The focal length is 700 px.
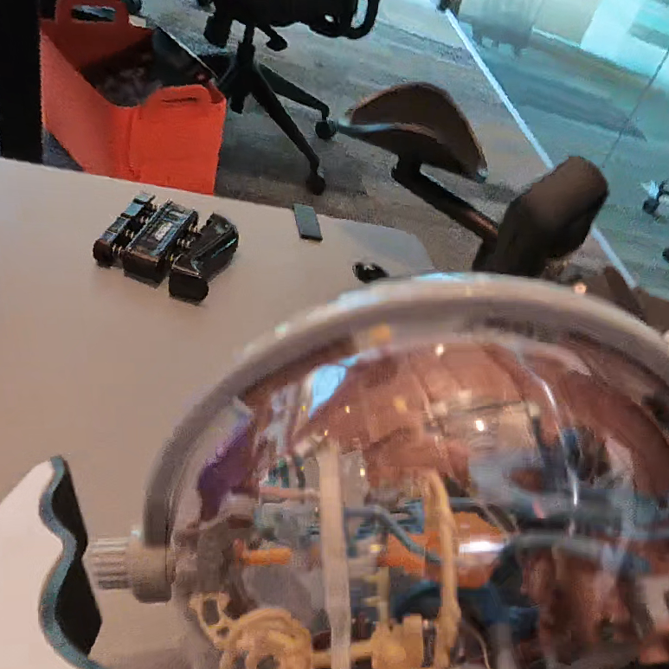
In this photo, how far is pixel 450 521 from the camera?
0.161 metres

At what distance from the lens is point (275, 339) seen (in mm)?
181

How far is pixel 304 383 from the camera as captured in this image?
0.584 feet

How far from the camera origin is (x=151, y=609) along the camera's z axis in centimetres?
31.4

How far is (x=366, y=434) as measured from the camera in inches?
6.62

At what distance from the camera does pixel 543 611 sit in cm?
16.6

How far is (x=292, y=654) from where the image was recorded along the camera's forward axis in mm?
165
